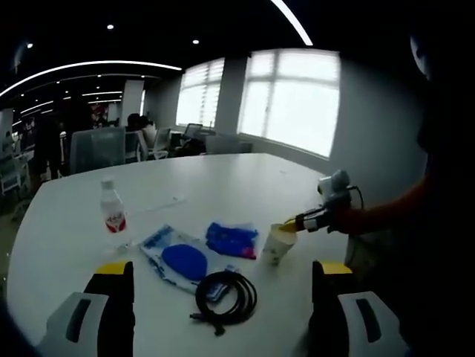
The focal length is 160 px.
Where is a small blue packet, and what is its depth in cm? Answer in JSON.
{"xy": [234, 241], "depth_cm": 38.3}
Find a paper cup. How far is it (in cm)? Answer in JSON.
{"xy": [279, 242], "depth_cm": 31.0}
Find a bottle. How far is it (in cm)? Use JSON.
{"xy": [111, 202], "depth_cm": 24.7}
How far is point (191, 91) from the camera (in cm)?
393.0
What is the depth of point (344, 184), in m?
0.267
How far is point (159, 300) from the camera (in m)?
0.212
